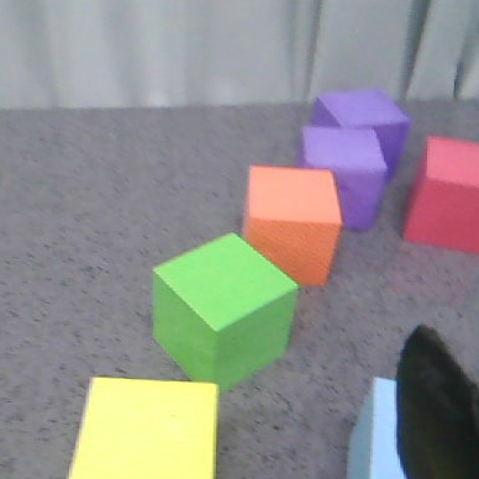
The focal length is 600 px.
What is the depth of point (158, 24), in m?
0.578
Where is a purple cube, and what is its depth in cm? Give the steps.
Location: (357, 110)
Edges: (326, 94), (403, 147)
Apparent span = sqrt((403 - 326)^2 + (147 - 94)^2) = 93 px
Actual span: about 8.0 cm
Distance = focal length * actual span / apparent span = 600 * 8.0 / 93 = 51.6 cm
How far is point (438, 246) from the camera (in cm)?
46.6
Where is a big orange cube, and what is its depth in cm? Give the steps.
Location: (291, 216)
Edges: (245, 223), (340, 228)
Apparent span = sqrt((340 - 245)^2 + (228 - 223)^2) = 95 px
Actual span: about 6.1 cm
Distance = focal length * actual span / apparent span = 600 * 6.1 / 95 = 38.5 cm
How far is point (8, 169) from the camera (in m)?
0.528
